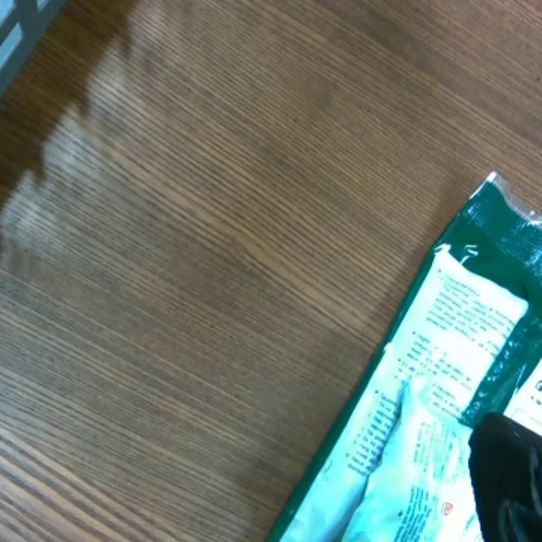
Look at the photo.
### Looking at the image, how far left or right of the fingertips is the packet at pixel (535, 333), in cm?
That's 15.9 cm to the right.

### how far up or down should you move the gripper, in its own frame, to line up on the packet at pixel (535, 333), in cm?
It's 6.1 cm down.

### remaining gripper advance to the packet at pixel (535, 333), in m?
Roughly 0.132 m.

